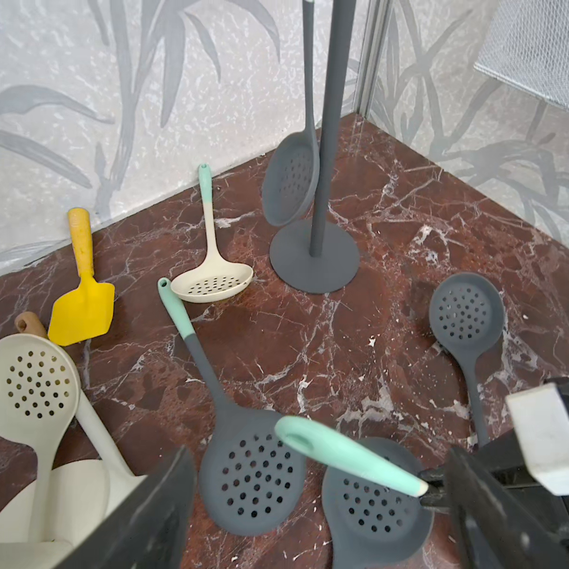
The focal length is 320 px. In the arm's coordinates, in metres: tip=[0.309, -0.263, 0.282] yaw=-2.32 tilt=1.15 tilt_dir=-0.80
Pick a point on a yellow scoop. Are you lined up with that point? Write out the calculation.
Yellow scoop: pixel (82, 306)
Where the gripper would land if lowered vertically: (289, 526)
Offset right in the image: about -0.266 m
Offset up in the image: about 0.203 m
Image right, in the arm's axes = (cos(yaw), sin(yaw)) = (cos(-2.32), sin(-2.32)) = (-0.681, -0.732)
Image up, in the arm's axes = (-sin(yaw), cos(yaw)) = (0.732, -0.681)
Move = offset right * image right + offset up * image up = -0.266 * (-0.681, -0.732) + 0.203 * (0.732, -0.681) = (0.330, 0.056) m
Target = tip + move = (0.309, -0.263) + (0.330, 0.056) = (0.639, -0.207) m
Distance to move = sqrt(0.330^2 + 0.056^2) = 0.335 m
Lined up (within 0.02 m)? 0.335 >= 0.02, so no
